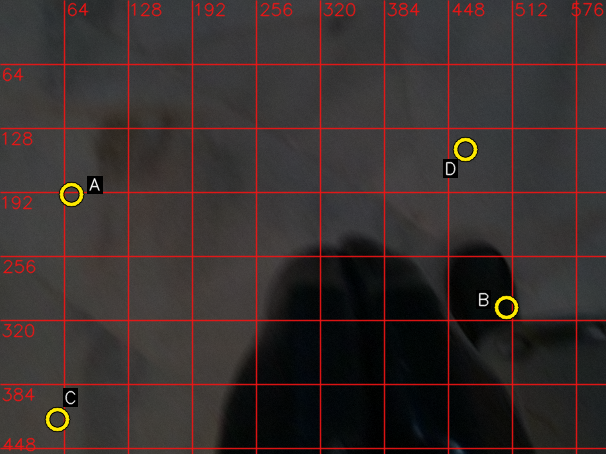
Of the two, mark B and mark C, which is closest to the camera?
mark B
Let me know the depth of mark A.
around 75.0 cm
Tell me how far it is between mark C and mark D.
around 62.6 cm
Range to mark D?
around 63.9 cm
